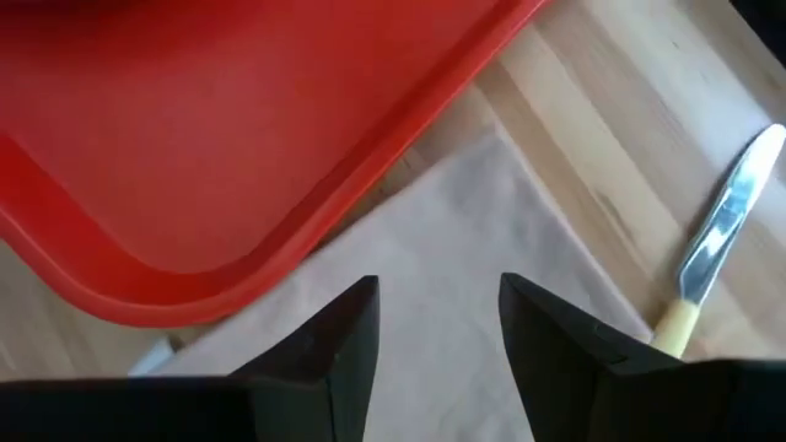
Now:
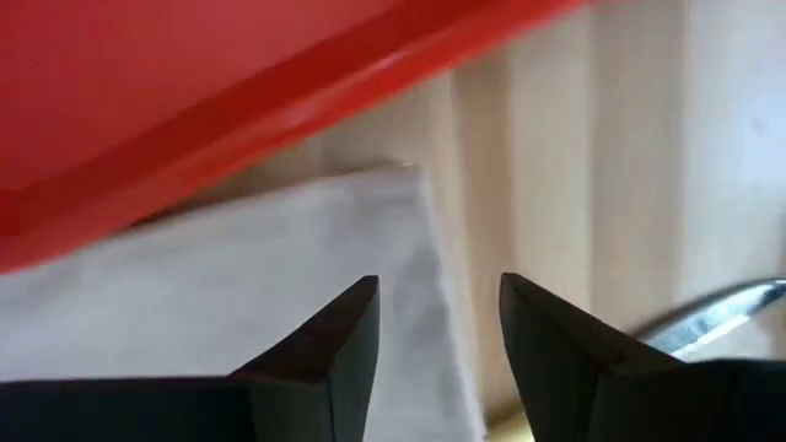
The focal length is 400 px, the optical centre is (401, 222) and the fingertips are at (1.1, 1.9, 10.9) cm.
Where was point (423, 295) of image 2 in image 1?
[536, 217]
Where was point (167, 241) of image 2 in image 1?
[354, 241]
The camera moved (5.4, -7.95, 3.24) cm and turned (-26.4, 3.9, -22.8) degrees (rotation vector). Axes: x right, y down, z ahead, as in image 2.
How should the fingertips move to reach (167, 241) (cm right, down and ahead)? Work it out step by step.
In image 1: (354, 241)
Lens distortion: small
Without the rotation = (354, 241) rotated by (26.4, -3.9, 22.8) degrees = (356, 22)
Parallax in y = 22 - 241 = -219 px
Pixels from centre = 22 - 222 = -200 px
Depth = (focal length · move down - pixels from centre · move ahead) / parallax = (400 · (-7.95) - (-200) · 3.24) / (-219) = (-3180 - (-648)) / (-219) = -2532 / (-219) = 11.6 cm
Right of the camera = (x - centre x) · depth / focal length = (167 - 401) · 11.6 / 400 = -6.8 cm
Down from the camera = (y - centre y) · depth / focal length = (241 - 222) · 11.6 / 400 = 0.6 cm
Offset = (right, down, depth) - fingertips = (-6.8, 0.6, 11.6) - (1.1, 1.9, 10.9) = (-7.9, -1.3, 0.7) cm
Would closing now pinch that exact spot? no
